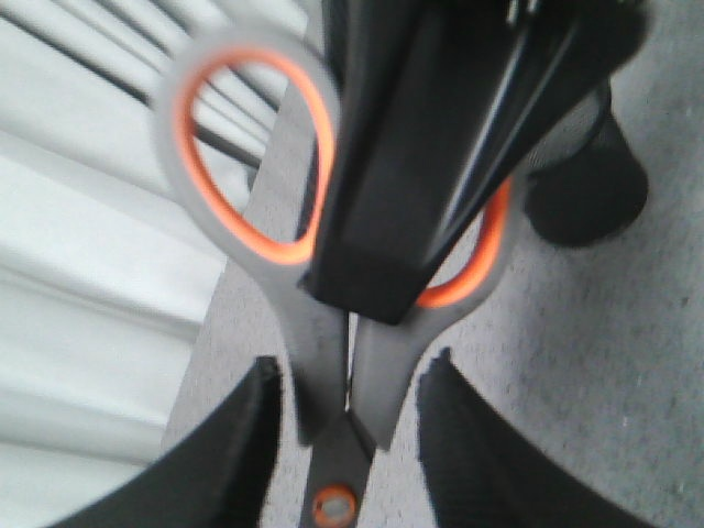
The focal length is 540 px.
the scissors at 331,364 farther than the spot at pixel 386,100 by:
2.1 cm.
the spot at pixel 686,220 camera depth:
34.6 cm.
Euclidean distance the scissors at 331,364 to the spot at pixel 359,59:
5.7 cm.
depth to the spot at pixel 517,94:
8.3 cm.
